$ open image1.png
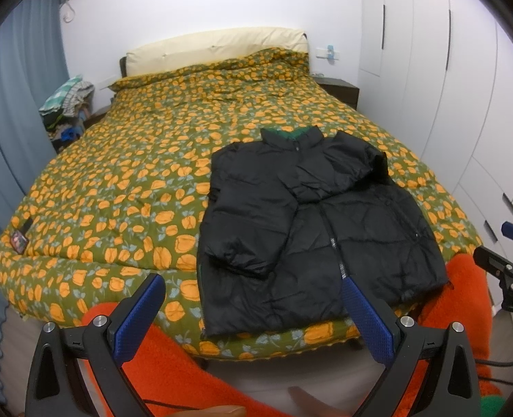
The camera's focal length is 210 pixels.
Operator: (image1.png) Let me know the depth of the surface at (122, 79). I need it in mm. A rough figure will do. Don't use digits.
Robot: One thousand three hundred fifty-two millimetres.
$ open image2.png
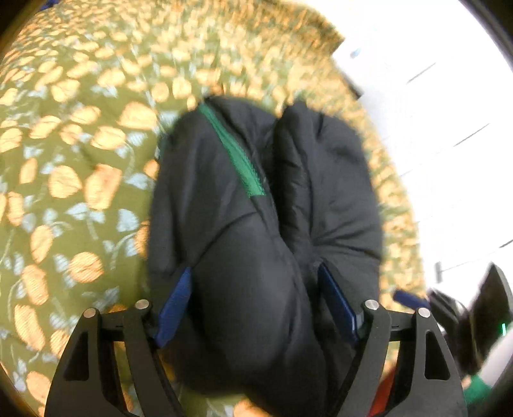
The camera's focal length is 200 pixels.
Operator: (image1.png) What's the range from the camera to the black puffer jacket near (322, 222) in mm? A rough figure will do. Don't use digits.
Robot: Four hundred eight millimetres.
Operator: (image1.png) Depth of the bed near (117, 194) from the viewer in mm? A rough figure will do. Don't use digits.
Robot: Five hundred fifty-three millimetres.
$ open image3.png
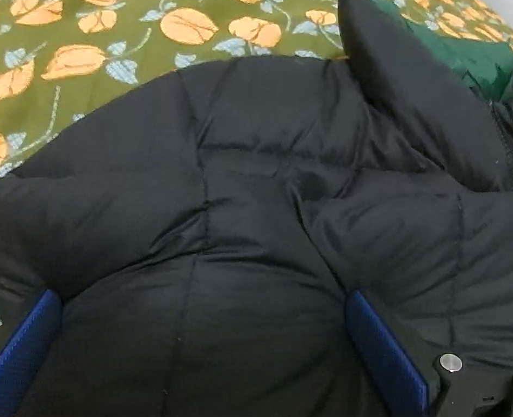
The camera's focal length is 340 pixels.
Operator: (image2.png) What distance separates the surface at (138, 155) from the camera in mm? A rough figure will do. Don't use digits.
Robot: One hundred sixty-nine millimetres.
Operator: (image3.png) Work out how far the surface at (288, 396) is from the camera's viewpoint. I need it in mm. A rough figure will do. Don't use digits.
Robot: Eighty-five millimetres.
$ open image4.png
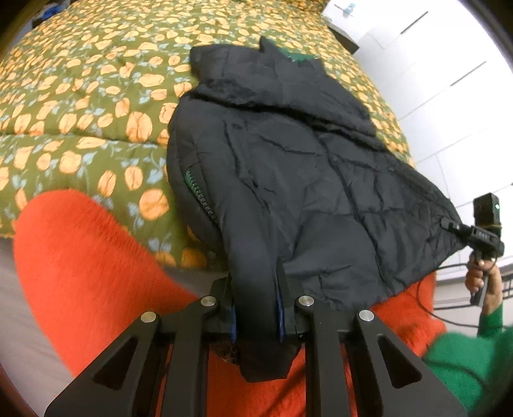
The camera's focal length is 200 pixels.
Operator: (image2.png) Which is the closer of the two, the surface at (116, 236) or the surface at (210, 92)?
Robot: The surface at (116, 236).
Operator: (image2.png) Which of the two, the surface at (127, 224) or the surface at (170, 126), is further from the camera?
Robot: The surface at (170, 126).
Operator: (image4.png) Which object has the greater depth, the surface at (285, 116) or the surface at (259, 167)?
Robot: The surface at (285, 116).
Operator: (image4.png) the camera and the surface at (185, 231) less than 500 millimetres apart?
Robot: Yep.
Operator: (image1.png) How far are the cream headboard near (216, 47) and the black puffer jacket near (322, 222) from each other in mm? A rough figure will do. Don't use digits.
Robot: One thousand seven hundred twenty-two millimetres.
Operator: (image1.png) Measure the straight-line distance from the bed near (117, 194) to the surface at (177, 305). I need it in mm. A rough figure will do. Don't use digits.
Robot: Four hundred twenty-nine millimetres.
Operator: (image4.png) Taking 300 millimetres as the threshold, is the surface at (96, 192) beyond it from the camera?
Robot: Nope.
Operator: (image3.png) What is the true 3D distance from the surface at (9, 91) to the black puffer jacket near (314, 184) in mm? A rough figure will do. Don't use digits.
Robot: One hundred sixty-one millimetres.
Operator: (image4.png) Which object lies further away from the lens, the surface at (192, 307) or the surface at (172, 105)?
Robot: The surface at (172, 105).
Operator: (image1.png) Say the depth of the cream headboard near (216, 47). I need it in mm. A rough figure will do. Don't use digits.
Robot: One thousand three hundred sixty-two millimetres.
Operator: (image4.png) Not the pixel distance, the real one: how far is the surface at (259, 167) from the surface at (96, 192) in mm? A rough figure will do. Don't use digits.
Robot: One hundred ninety-seven millimetres.
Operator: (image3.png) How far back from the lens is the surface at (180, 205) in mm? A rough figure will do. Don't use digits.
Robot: One hundred millimetres.
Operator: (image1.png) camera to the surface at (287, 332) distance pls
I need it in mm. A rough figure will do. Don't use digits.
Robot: Two hundred ninety-two millimetres.
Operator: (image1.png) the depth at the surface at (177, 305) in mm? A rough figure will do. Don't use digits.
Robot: Three hundred twenty-two millimetres.
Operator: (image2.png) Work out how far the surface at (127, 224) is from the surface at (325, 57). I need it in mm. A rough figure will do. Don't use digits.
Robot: One thousand five hundred forty-one millimetres.
